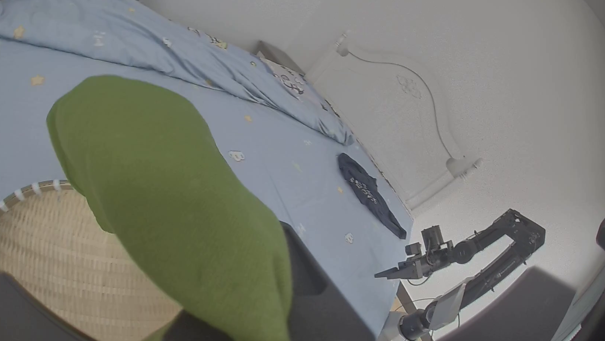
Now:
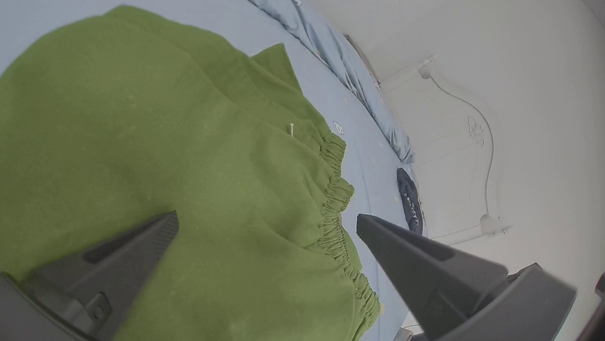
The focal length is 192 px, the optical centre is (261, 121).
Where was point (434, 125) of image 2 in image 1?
[367, 96]
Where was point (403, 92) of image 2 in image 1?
[329, 75]
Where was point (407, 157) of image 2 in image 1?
[347, 139]
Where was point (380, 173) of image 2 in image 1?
[310, 173]
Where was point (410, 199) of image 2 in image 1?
[358, 182]
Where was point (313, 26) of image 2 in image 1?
[191, 59]
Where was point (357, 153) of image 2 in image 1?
[268, 170]
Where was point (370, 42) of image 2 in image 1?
[286, 39]
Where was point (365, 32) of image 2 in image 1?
[276, 32]
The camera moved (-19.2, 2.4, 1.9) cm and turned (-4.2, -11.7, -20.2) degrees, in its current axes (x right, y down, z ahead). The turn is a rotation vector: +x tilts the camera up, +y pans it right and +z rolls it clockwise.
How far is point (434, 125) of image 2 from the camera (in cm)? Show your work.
Same point in image 1: (367, 96)
Lens distortion: too large to triangulate
Depth ≈ 114.3 cm
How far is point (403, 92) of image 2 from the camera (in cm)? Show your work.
Same point in image 1: (329, 75)
Lens distortion: too large to triangulate
Depth ≈ 140.5 cm
